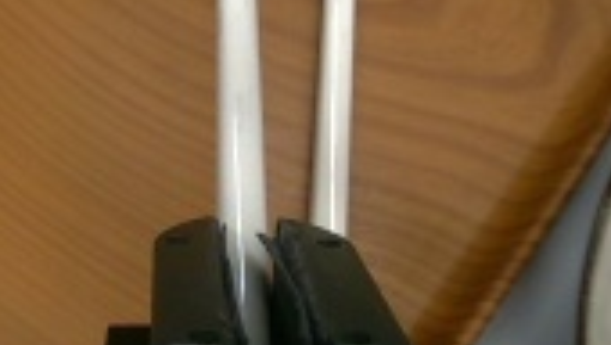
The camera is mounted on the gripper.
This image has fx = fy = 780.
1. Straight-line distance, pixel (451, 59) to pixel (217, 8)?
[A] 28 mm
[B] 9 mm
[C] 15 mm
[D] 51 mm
D
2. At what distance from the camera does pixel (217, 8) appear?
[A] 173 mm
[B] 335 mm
A
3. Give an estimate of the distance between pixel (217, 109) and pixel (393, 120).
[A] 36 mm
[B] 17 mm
A
